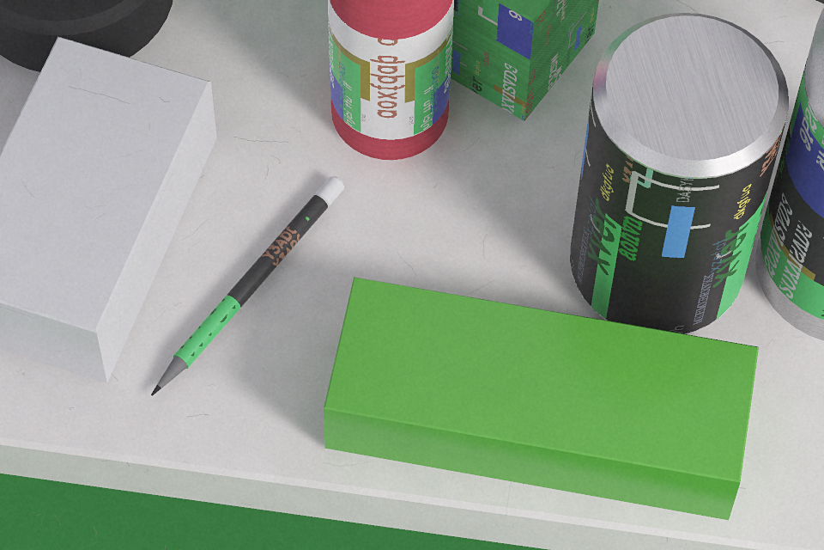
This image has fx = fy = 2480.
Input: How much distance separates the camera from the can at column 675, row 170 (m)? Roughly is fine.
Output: The depth is 0.82 metres.
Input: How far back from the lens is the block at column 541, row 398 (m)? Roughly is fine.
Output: I'd estimate 0.87 metres.
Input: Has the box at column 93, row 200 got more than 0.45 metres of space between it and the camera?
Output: Yes
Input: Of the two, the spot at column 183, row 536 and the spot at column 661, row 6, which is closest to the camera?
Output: That's the spot at column 661, row 6.
